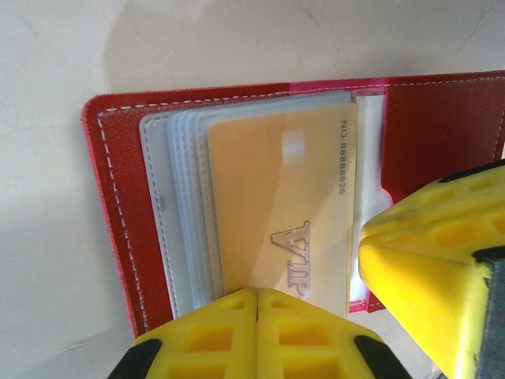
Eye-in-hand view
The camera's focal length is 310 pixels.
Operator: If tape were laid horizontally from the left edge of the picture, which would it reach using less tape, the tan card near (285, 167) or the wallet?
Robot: the tan card
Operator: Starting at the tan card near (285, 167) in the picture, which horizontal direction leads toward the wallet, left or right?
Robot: right
